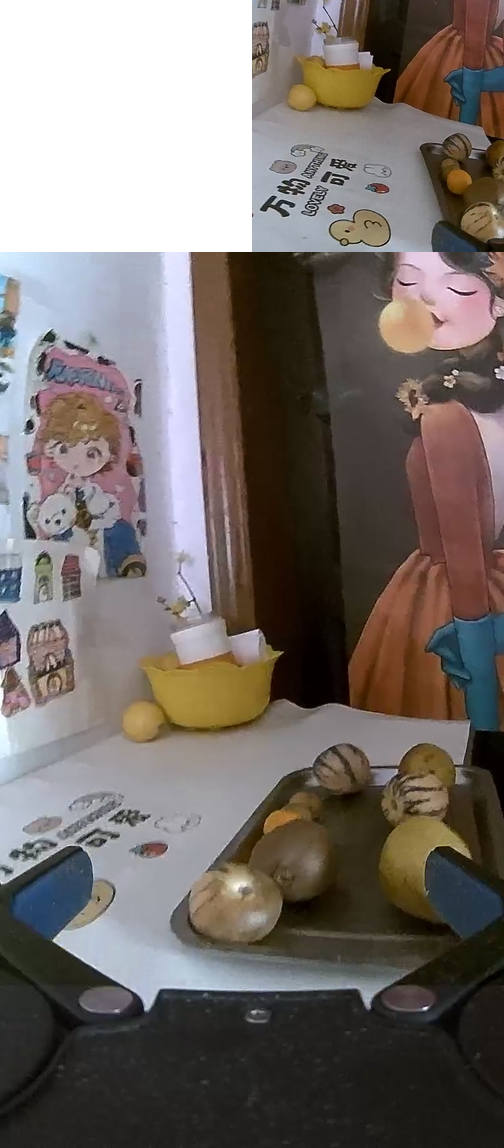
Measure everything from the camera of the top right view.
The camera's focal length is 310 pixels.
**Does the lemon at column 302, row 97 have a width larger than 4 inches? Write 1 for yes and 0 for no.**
0

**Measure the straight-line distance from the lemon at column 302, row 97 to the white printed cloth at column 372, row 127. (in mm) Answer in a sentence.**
The distance of the lemon at column 302, row 97 from the white printed cloth at column 372, row 127 is about 158 millimetres.

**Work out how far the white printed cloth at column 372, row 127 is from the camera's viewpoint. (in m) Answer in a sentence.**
The white printed cloth at column 372, row 127 lies at roughly 0.608 metres from the camera.

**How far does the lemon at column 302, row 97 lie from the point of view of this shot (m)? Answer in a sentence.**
The distance from the camera to the lemon at column 302, row 97 is 0.635 metres.

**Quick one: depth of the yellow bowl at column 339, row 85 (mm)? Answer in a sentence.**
The camera is separated from the yellow bowl at column 339, row 85 by 644 millimetres.

